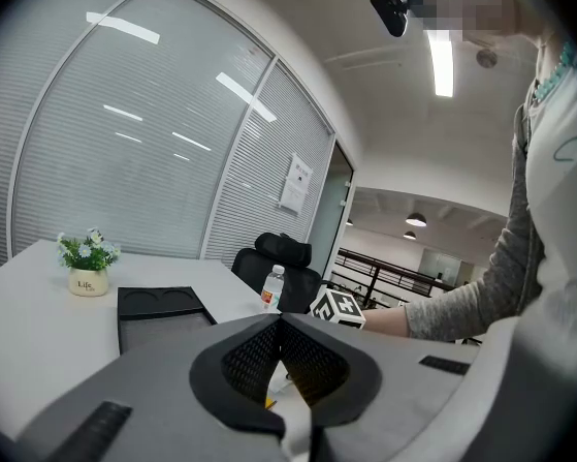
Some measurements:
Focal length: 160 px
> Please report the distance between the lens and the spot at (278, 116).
The range from the camera to the spot at (278, 116) is 110.9 cm.
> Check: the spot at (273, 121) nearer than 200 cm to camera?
Yes
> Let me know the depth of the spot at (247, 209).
Measured from the camera, the spot at (247, 209) is 111.1 cm away.
